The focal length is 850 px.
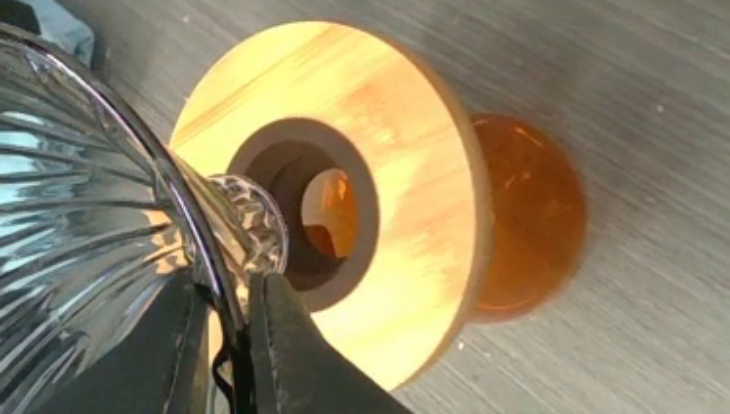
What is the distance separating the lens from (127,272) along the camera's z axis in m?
0.16

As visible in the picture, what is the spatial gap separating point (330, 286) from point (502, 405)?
156 millimetres

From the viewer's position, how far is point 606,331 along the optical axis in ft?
1.17

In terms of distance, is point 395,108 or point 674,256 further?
point 674,256

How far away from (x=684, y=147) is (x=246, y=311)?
0.26 metres

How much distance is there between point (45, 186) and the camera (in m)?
0.16

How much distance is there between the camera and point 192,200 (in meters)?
0.13

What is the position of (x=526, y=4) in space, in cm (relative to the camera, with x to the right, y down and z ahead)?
(6.7, -8.6, 37.1)

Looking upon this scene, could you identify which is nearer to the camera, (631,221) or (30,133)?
(30,133)

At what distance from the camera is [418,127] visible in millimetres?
240

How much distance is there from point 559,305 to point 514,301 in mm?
18

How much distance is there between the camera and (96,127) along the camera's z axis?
0.489 feet

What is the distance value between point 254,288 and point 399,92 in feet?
0.41

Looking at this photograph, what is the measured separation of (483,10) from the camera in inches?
14.98

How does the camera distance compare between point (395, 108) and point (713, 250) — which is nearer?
point (395, 108)

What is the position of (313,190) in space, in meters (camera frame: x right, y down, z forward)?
(-0.018, -0.005, 0.276)

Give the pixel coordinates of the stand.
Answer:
(422, 166)

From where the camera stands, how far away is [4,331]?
0.16 metres
